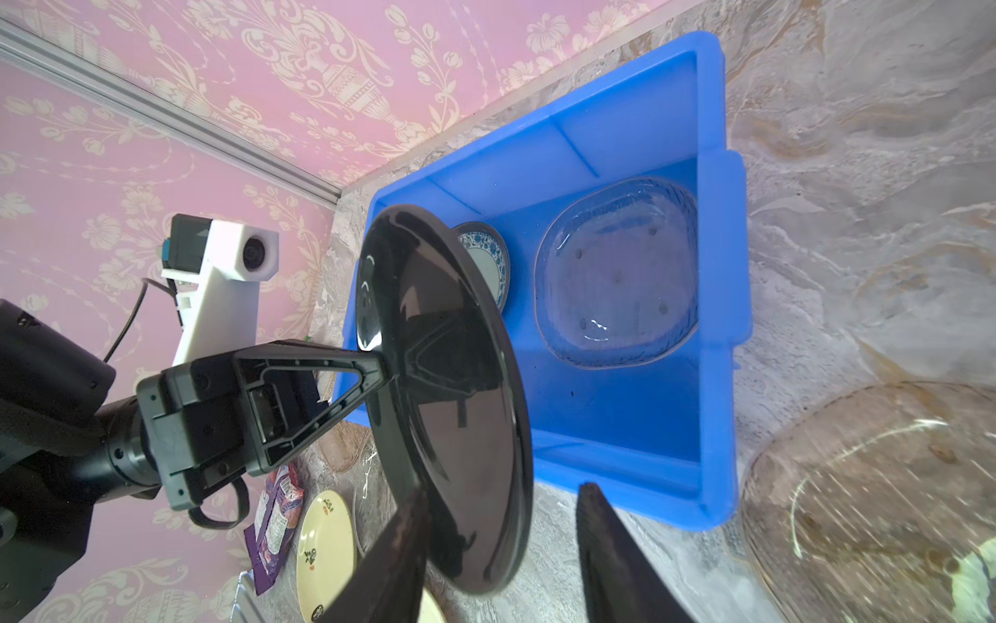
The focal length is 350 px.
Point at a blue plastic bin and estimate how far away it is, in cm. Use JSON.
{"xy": [634, 429], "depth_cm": 25.9}
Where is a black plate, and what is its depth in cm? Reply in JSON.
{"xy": [447, 409], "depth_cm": 15.3}
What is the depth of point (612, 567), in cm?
6.6
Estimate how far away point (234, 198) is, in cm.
67.8
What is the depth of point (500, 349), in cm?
10.1
